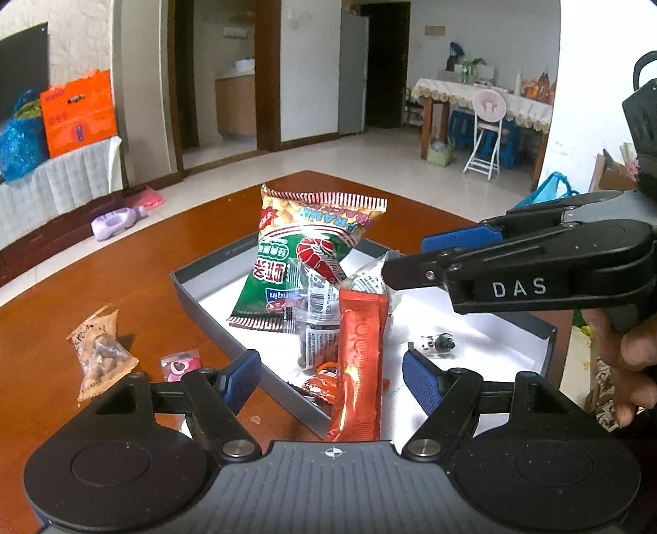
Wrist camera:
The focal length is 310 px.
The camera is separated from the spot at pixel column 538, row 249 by 102 mm.
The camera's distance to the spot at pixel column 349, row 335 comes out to 177 mm.
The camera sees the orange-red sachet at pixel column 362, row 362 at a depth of 164 mm.
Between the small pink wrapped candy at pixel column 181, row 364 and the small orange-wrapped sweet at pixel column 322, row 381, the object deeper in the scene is the small pink wrapped candy.
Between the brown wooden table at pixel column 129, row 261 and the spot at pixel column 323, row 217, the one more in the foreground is the spot at pixel column 323, row 217.
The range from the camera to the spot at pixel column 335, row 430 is 142 mm.
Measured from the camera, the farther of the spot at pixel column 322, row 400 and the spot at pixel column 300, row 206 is the spot at pixel column 300, row 206.
